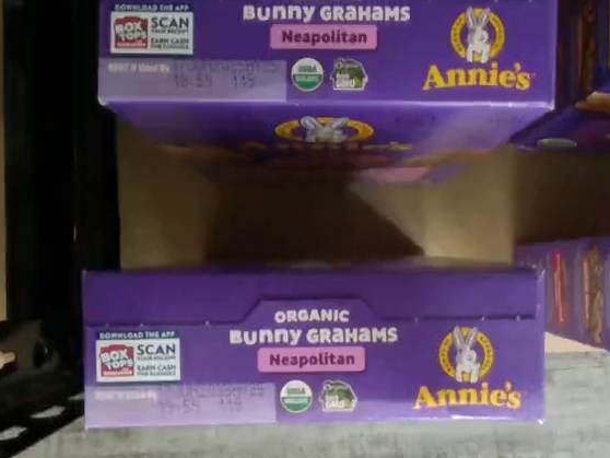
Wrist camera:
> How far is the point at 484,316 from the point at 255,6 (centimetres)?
Close to 11.3 centimetres.
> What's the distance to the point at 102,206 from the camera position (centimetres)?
Estimated at 37.2 centimetres.
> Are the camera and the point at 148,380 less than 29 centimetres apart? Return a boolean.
True
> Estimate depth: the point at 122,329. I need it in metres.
0.194 metres from the camera.
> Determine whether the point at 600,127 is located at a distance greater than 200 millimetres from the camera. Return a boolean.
True
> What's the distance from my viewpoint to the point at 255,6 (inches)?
I'd estimate 7.7 inches.
